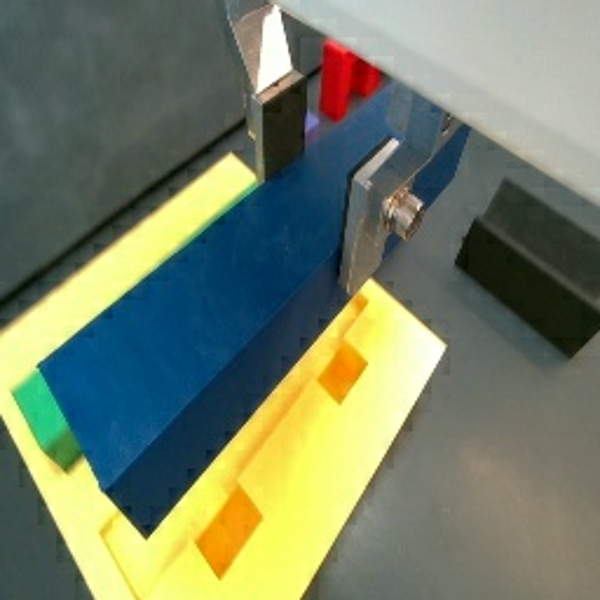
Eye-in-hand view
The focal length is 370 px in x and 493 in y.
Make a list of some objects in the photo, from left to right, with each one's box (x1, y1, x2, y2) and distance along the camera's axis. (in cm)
- yellow plastic board: [0, 157, 445, 600], 20.7 cm
- green block: [12, 368, 82, 471], 20.2 cm
- red plastic block: [319, 40, 356, 122], 42.7 cm
- red plastic block: [352, 56, 382, 98], 48.0 cm
- black plastic block: [457, 180, 600, 356], 31.3 cm

